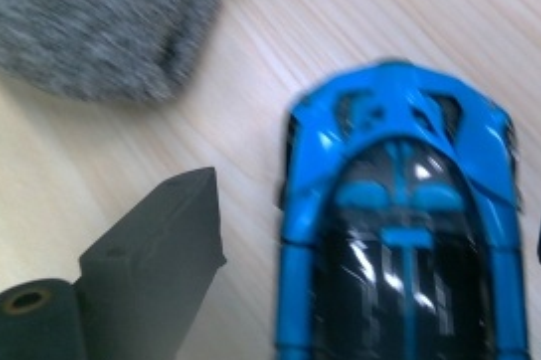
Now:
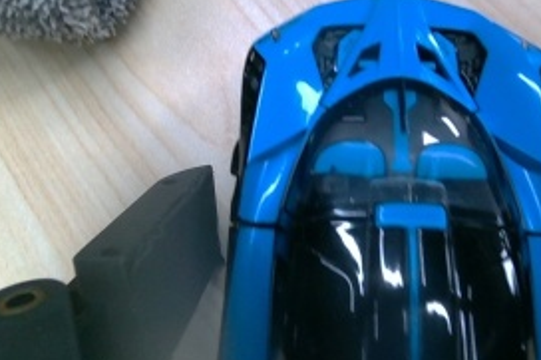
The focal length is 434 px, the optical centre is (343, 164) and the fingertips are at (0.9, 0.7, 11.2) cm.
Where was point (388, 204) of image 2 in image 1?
[391, 229]
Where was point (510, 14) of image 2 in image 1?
[486, 73]
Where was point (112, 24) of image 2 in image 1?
[174, 87]
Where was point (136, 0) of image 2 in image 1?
[192, 67]
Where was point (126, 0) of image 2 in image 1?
[185, 68]
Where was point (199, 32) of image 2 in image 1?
[240, 90]
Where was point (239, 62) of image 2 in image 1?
[273, 115]
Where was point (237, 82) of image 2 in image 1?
[273, 132]
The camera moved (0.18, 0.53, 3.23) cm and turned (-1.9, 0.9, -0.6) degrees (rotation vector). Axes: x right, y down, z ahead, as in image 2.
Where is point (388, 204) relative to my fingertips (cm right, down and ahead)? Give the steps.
Match in image 1: (391, 229)
Lens distortion: small, but the parallax is too slight for a reliable depth
Estimated depth ~ 6.7 cm
Right of the camera = (x - centre x) * depth / focal length = (388 - 343) * 6.7 / 434 = 0.7 cm
Down from the camera = (y - centre y) * depth / focal length = (204 - 164) * 6.7 / 434 = 0.6 cm
Offset = (right, down, depth) - fingertips = (0.7, 0.6, 6.7) - (0.9, 0.7, 11.2) = (-0.2, -0.1, -4.5) cm
Between the fingers? maybe
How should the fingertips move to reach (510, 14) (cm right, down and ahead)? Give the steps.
Match in image 1: (486, 73)
Lens distortion: small
With the camera's turn undone = (486, 73) rotated by (1.9, -0.9, 0.6) degrees = (481, 60)
Disparity in y = 60 - 14 = 46 px
Pixels from centre = 60 - 164 = -104 px
Depth = (focal length * move down - pixels from centre * move ahead) / disparity = (434 * 0.53 - (-104) * 3.23) / 46 = (230.02 - (-335.92)) / 46 = 565.94 / 46 = 12.3 cm
Right of the camera = (x - centre x) * depth / focal length = (510 - 343) * 12.3 / 434 = 4.7 cm
Down from the camera = (y - centre y) * depth / focal length = (14 - 164) * 12.3 / 434 = -4.3 cm
Offset = (right, down, depth) - fingertips = (4.7, -4.3, 12.3) - (0.9, 0.7, 11.2) = (3.8, -5.0, 1.1) cm
Between the fingers? no
